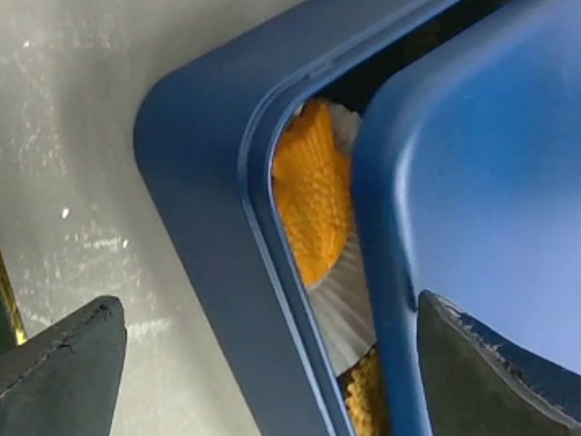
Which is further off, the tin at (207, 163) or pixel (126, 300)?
pixel (126, 300)
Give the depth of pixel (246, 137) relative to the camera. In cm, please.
14.0
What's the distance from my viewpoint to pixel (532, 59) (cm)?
16.7
